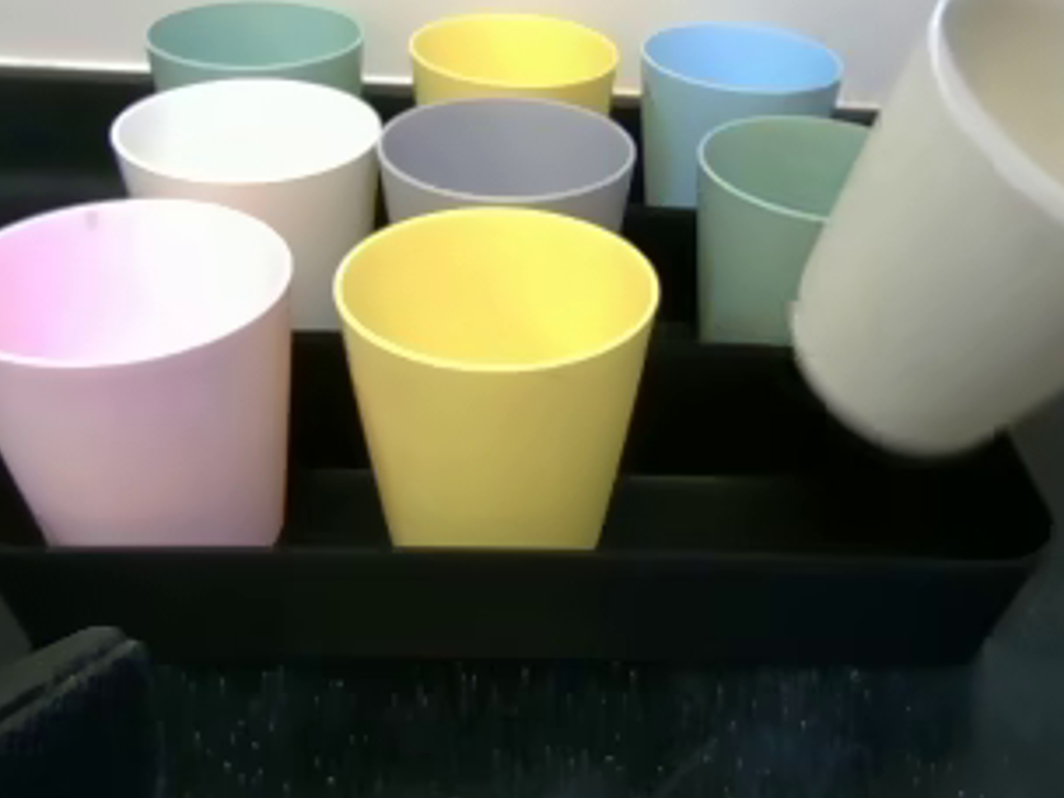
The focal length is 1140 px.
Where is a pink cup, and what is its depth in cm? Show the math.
Pixel: (110, 313)
Endpoints: (112, 201), (112, 544)
Span in pixels = 544 - 201 = 343 px
Physical span ≈ 8.6 cm
Distance = focal length × physical span / span in pixels = 1140 × 8.6 / 343 = 28.6 cm
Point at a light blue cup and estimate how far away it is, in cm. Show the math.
Pixel: (740, 61)
Endpoints: (645, 115), (827, 115)
Span in pixels = 827 - 645 = 182 px
Physical span ≈ 6.5 cm
Distance = focal length × physical span / span in pixels = 1140 × 6.5 / 182 = 40.7 cm
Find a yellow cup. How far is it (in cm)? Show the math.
Pixel: (498, 299)
Endpoints: (491, 542), (498, 207)
Span in pixels = √((498 - 491)² + (542 - 207)²) = 335 px
Physical span ≈ 8.4 cm
Distance = focal length × physical span / span in pixels = 1140 × 8.4 / 335 = 28.6 cm
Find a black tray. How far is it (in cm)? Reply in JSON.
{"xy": [771, 568], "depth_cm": 26.6}
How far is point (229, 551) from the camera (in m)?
0.256
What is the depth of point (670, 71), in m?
0.436
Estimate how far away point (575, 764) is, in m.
0.260
